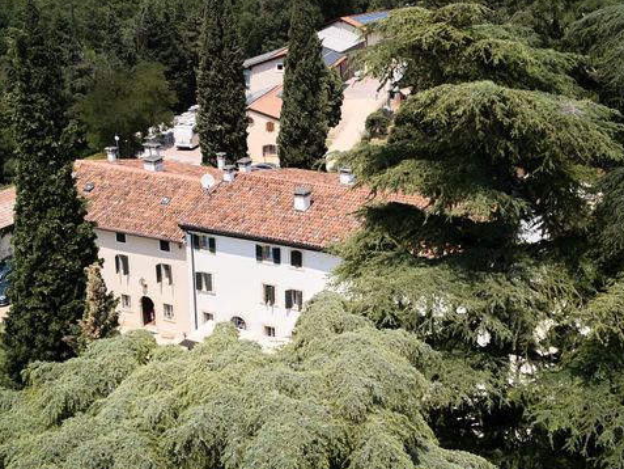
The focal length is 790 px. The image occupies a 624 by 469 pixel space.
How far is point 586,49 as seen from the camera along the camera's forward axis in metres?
20.0

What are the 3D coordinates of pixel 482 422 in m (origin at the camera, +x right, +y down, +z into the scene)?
(3.81, 4.21, 17.76)

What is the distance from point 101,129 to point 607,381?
44502mm

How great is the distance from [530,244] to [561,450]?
4331 millimetres

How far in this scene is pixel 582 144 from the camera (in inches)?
578

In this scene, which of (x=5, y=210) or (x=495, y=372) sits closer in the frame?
(x=495, y=372)

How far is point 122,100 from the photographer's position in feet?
177

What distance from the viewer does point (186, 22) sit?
7438cm

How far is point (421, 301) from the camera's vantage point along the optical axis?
15895 mm

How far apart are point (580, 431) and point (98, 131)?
1785 inches

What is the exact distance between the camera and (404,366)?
1272cm

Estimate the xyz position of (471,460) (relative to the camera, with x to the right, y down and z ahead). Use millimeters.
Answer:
(2739, 3874, 13588)

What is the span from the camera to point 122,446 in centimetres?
1176

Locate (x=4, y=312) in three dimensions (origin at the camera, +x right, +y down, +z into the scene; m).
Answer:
(-14.94, 3.78, 38.24)

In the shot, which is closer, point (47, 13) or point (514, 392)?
point (514, 392)

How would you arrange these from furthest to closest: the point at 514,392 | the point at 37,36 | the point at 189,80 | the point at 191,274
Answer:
the point at 189,80 > the point at 37,36 > the point at 191,274 > the point at 514,392

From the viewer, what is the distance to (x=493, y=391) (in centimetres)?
1587

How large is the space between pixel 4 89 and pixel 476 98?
56.4 metres

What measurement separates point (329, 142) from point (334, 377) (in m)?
50.5

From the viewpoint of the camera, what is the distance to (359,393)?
11766 millimetres

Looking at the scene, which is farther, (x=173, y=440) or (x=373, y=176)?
(x=373, y=176)

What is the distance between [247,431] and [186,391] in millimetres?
1642

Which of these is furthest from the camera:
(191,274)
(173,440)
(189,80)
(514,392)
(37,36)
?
(189,80)
